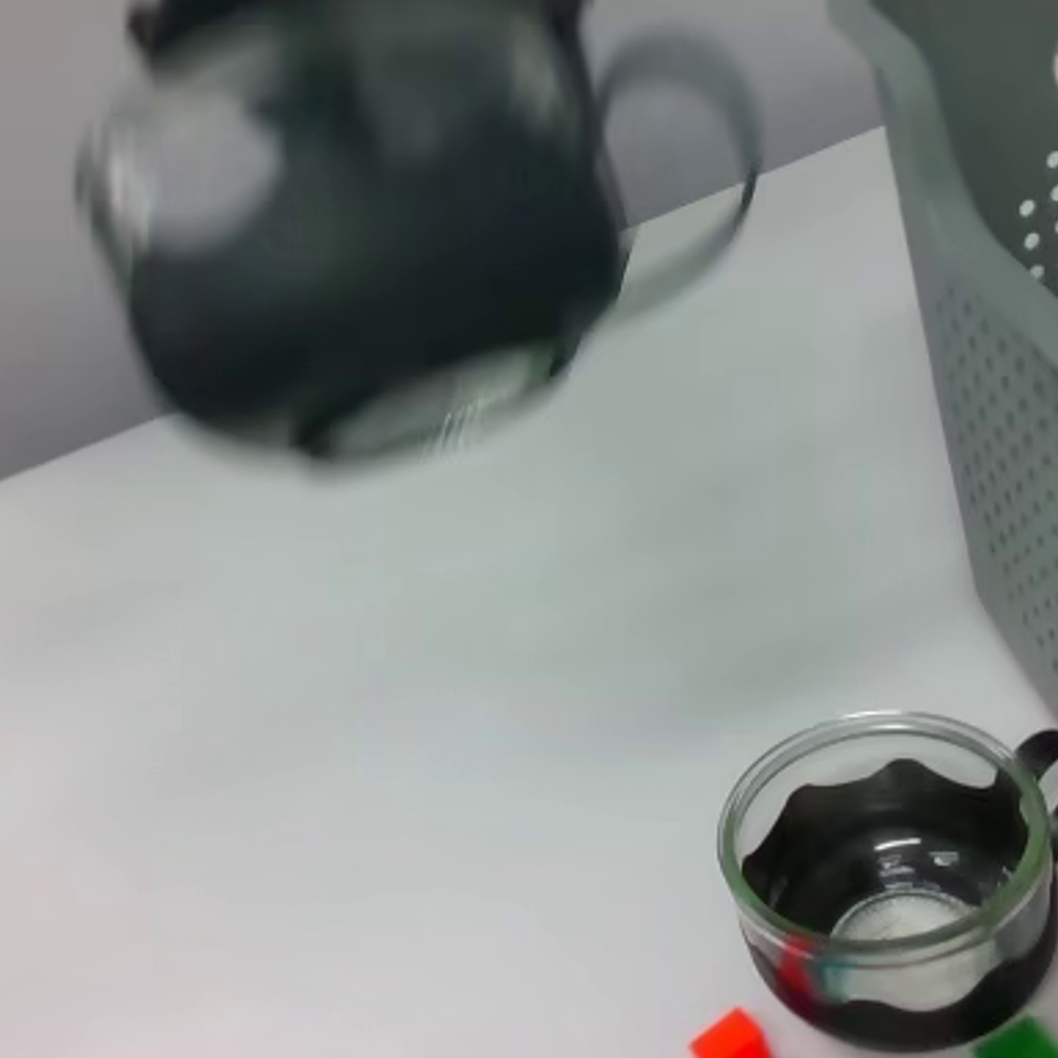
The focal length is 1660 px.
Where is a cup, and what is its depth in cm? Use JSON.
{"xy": [894, 845], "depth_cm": 42.3}
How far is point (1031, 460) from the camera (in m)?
0.38
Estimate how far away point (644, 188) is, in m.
0.81
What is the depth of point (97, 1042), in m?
0.47
